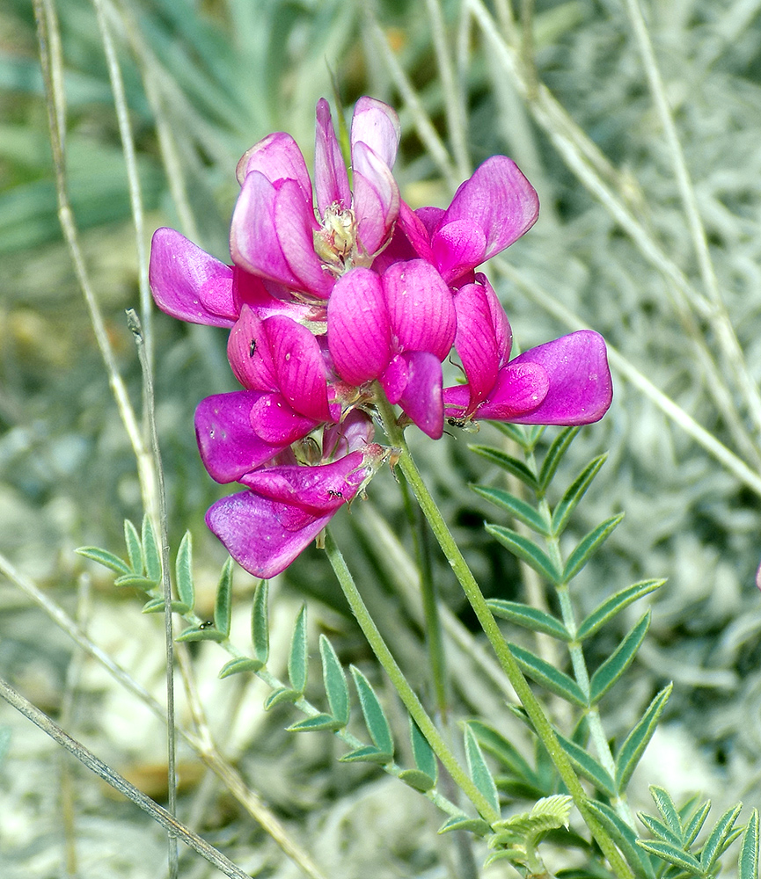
Q: What depth does the camera see the pink flower cluster at <354, 326> at?
A: 124 millimetres.
Q: depth of the green leaflet at <639, 739>
A: 148 millimetres.
Q: distance camera the green stem at <404, 684>
A: 136 millimetres.
Q: How far do you reckon the pink petal at <263, 531> is from the pink flower cluster at <354, 326>?
A: 21 millimetres.
Q: From the green leaflet at <639, 739>, how far is the flower petal at <358, 326>?
A: 55 millimetres.
